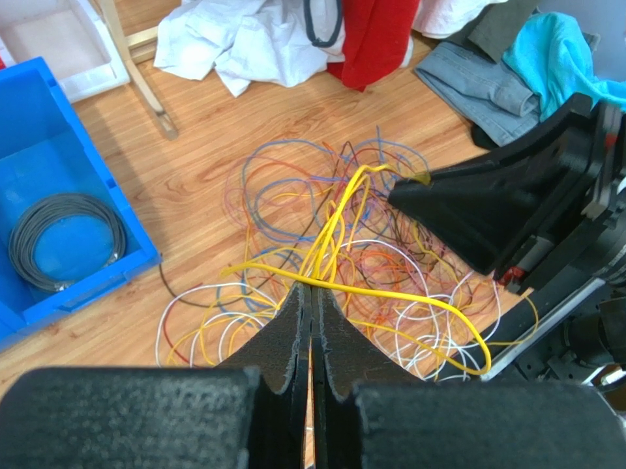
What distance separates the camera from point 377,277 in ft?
1.766

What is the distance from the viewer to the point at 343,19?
17.09 inches

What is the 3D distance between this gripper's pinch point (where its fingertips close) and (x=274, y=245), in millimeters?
388

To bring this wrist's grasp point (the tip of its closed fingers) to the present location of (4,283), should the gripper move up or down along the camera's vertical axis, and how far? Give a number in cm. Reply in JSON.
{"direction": "down", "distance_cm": 2.8}

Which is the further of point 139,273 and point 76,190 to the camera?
point 76,190

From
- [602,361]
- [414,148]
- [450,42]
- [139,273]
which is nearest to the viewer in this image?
[139,273]

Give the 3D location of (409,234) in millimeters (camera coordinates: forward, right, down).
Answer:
(566, 129, 0)

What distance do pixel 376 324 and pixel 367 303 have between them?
28 mm

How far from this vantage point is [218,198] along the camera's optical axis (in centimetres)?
54.4

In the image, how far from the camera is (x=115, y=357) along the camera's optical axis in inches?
18.13

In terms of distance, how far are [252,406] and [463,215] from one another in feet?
0.783

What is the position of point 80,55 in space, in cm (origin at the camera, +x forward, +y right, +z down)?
(58.2, -32.1, -24.7)

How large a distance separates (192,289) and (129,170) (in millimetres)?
178

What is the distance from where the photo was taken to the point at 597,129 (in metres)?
0.199

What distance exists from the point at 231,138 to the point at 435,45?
1.246 ft

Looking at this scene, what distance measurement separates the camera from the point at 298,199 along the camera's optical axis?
56.1 cm

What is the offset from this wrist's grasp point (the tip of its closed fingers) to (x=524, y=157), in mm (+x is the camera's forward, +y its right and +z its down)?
(80, 115, -62)

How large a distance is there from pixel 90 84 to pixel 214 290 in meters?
0.305

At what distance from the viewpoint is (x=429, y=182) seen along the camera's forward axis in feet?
0.887

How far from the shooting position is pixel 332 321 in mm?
102

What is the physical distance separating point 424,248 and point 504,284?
316mm

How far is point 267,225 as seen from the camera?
1.776 ft

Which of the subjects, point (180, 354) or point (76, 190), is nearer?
point (180, 354)

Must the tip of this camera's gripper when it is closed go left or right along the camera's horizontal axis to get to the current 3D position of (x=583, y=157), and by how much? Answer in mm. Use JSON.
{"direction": "right", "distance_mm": 121}

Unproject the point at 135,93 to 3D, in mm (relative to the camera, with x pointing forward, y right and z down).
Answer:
(577, -243, -193)

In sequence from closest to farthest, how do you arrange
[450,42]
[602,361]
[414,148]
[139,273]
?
1. [139,273]
2. [602,361]
3. [414,148]
4. [450,42]

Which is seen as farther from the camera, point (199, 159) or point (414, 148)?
point (414, 148)
